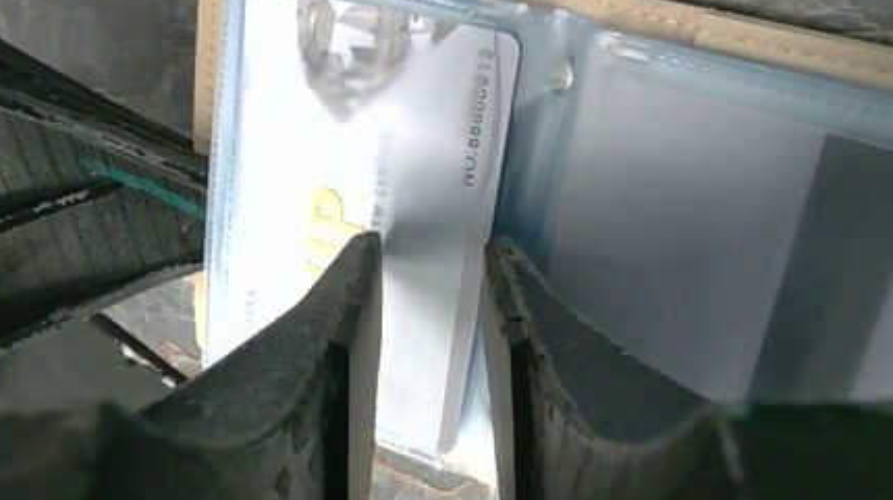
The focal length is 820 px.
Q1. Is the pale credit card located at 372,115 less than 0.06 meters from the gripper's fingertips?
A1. yep

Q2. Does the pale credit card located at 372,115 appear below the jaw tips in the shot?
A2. nope

